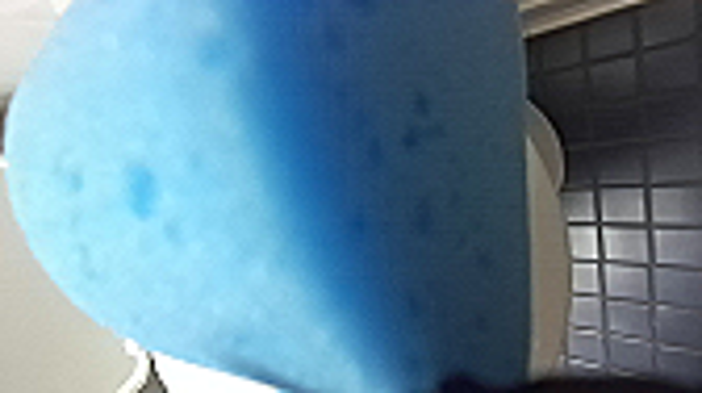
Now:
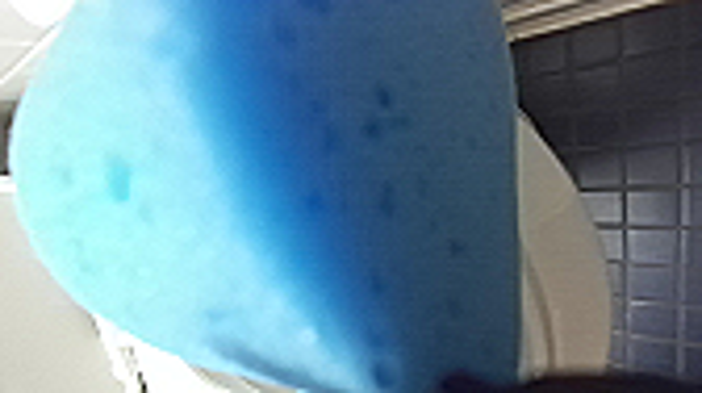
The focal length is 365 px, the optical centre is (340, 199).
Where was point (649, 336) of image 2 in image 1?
[681, 347]
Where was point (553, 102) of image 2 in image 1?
[568, 97]
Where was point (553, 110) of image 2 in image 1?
[569, 106]
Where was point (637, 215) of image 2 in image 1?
[662, 212]
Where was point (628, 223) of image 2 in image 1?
[653, 222]
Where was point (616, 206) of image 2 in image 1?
[639, 203]
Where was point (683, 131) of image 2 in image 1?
out of view
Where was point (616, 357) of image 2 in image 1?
[644, 370]
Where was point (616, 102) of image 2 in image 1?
[634, 95]
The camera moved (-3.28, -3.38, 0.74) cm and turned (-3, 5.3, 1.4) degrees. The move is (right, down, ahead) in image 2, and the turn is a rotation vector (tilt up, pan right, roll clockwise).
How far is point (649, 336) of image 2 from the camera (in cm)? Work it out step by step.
Same point in image 1: (681, 347)
Lens distortion: small
With the camera's turn undone = (681, 347) rotated by (3, -5.3, -1.4) degrees = (620, 308)
Disparity in x = 620 - 649 = -29 px
Pixels from centre = 620 - 340 = 280 px
Depth = (focal length * move right - pixels from centre * move ahead) / disparity = (365 * (-3.28) - 280 * 0.74) / (-29) = (-1197.2 - 207.2) / (-29) = -1404.4 / (-29) = 48.4 cm
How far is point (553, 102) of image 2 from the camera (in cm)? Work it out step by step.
Same point in image 1: (568, 97)
Lens distortion: small
With the camera's turn undone = (568, 97) rotated by (3, -5.3, -1.4) degrees = (524, 77)
Disparity in x = 524 - 553 = -29 px
Pixels from centre = 524 - 340 = 184 px
Depth = (focal length * move right - pixels from centre * move ahead) / disparity = (365 * (-3.28) - 184 * 0.74) / (-29) = (-1197.2 - 136.16) / (-29) = -1333.36 / (-29) = 46.0 cm
